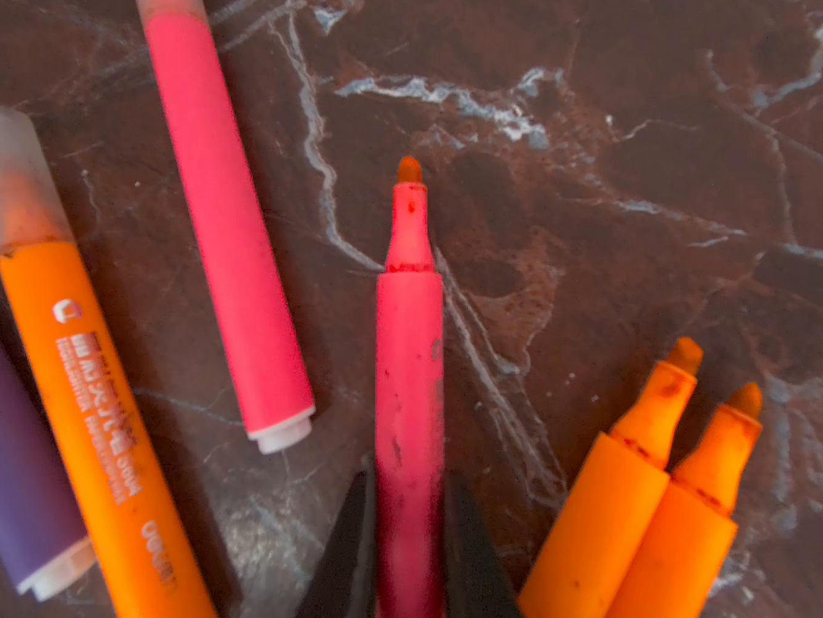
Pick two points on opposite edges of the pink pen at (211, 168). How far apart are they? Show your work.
Real size ≈ 1.5 cm
Opposite edges: (181, 177), (246, 159)
Size in the image = sqrt((246 - 181)^2 + (177 - 159)^2) = 67 px
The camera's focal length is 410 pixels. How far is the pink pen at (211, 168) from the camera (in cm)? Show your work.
Distance = focal length * real size / size in the image = 410 * 1.5 / 67 = 9.2 cm
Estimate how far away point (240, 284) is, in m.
0.093
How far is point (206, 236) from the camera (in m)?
0.094
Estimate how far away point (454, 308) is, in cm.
10.1
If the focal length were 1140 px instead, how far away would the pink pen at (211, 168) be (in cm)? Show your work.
Distance = focal length * real size / size in the image = 1140 * 1.5 / 67 = 25.5 cm
